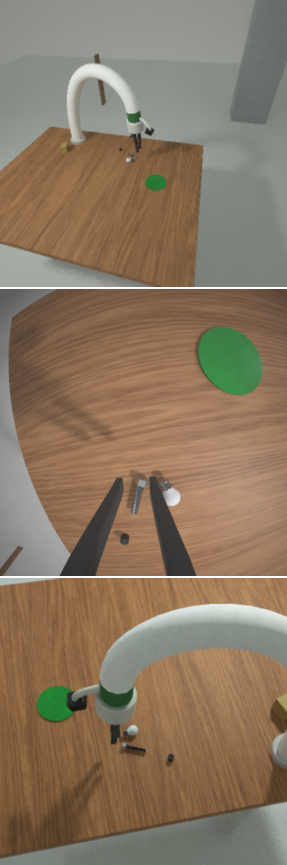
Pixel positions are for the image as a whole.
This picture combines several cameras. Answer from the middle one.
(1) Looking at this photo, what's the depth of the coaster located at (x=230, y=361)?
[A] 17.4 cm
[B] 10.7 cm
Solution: [A]
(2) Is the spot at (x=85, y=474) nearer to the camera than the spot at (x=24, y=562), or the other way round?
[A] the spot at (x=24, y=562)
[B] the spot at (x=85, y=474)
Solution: [B]
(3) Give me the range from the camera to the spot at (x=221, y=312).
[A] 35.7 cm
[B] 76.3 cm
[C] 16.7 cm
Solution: [C]
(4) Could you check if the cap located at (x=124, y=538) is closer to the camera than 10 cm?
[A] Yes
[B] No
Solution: [B]
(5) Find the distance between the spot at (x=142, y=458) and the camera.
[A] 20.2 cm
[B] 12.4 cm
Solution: [A]
